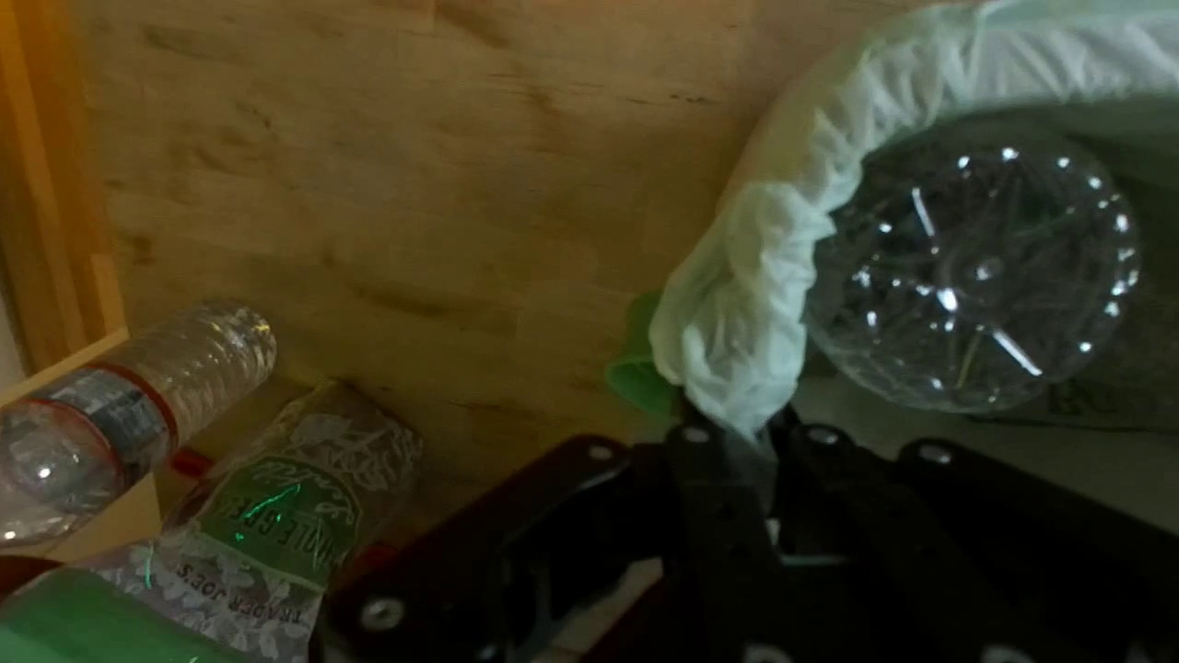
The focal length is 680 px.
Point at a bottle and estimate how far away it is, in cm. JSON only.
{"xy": [96, 426], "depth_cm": 30.9}
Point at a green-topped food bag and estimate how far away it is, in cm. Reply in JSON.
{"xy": [203, 595], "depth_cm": 30.3}
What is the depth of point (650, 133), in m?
0.34
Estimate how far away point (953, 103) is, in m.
0.13
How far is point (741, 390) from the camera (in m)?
0.13
